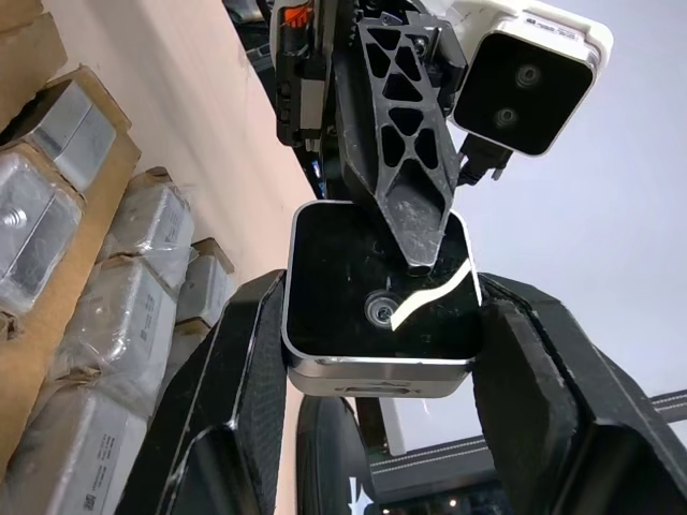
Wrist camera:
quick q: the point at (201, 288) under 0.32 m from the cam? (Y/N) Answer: Y
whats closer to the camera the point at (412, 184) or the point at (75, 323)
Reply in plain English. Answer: Looking at the point at (412, 184) and the point at (75, 323), what sits nearer the lens is the point at (412, 184).
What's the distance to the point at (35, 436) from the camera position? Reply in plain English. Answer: Along the camera's viewing axis, the point at (35, 436) is 0.104 m out.
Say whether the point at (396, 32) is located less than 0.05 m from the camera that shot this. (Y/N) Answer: N
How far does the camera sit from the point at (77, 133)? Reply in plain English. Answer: The point at (77, 133) is at a depth of 0.146 m.
